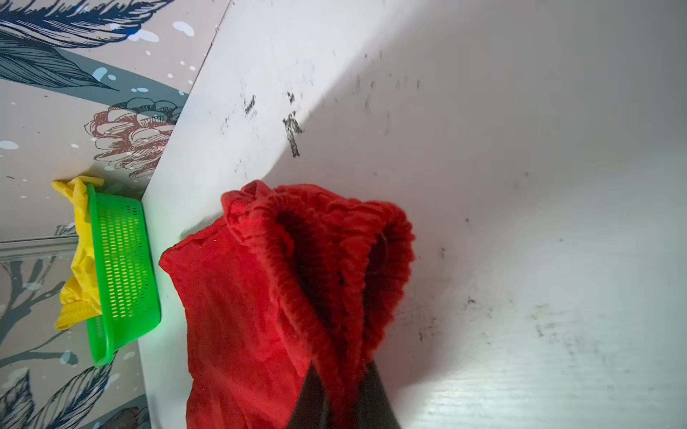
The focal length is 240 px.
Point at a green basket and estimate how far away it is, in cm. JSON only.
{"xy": [130, 300], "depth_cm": 51.8}
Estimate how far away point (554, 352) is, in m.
0.137
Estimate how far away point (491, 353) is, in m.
0.157
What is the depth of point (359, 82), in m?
0.210
